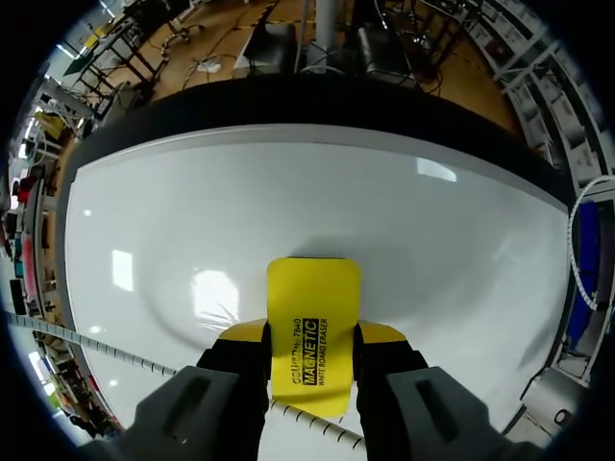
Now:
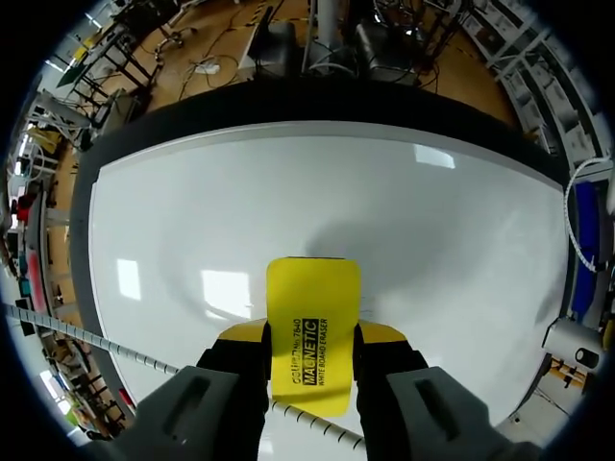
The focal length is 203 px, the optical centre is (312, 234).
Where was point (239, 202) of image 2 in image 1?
[158, 216]
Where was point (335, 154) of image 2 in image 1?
[248, 164]
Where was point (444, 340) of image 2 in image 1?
hidden
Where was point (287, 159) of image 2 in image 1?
[200, 172]
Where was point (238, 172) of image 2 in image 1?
[161, 185]
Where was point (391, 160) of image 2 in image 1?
[317, 170]
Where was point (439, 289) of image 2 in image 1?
hidden
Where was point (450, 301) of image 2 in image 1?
hidden
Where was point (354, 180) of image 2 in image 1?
[263, 195]
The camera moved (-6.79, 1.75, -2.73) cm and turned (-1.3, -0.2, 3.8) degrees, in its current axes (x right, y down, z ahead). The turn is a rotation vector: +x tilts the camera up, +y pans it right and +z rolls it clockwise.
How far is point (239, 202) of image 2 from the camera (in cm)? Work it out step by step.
Same point in image 1: (158, 216)
Lens distortion: too large to triangulate
Depth by eye ≈ 16.0 cm
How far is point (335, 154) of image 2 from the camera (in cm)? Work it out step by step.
Same point in image 1: (248, 164)
Lens distortion: too large to triangulate
Depth by eye ≈ 15.9 cm
